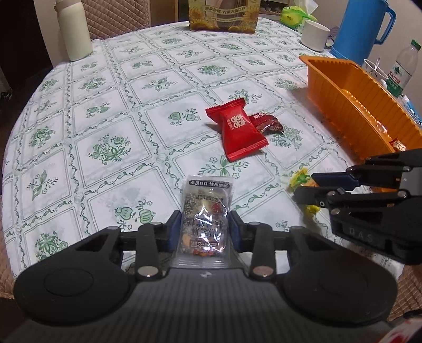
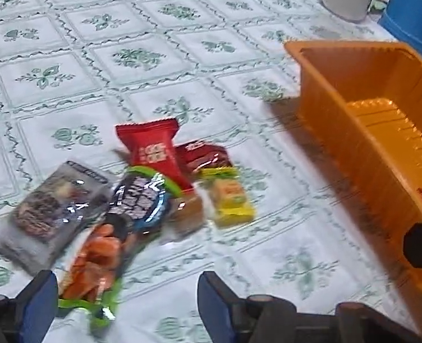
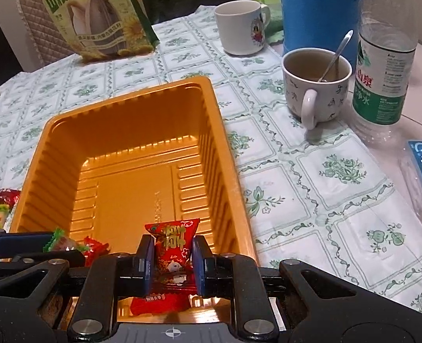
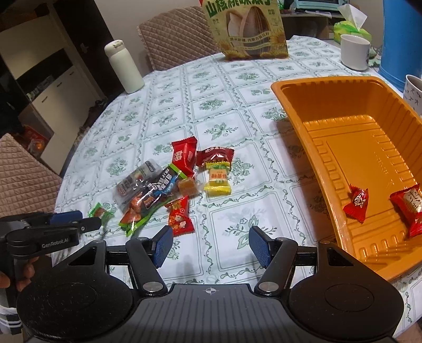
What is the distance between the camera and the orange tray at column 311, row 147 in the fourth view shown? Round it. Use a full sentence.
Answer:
The z-distance from the camera to the orange tray at column 311, row 147 in the fourth view shown is 7 in.
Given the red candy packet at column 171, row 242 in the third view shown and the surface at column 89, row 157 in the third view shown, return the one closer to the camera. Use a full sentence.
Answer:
Of the surface at column 89, row 157 in the third view shown and the red candy packet at column 171, row 242 in the third view shown, the one nearer the lens is the red candy packet at column 171, row 242 in the third view shown.
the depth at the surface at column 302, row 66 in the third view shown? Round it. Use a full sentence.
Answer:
The camera is separated from the surface at column 302, row 66 in the third view shown by 14 in.
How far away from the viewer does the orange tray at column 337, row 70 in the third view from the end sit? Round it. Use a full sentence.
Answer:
From the lens, the orange tray at column 337, row 70 in the third view from the end is about 16 in away.
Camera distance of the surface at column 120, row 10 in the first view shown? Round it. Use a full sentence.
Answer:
Looking through the camera, the surface at column 120, row 10 in the first view shown is about 28 in away.
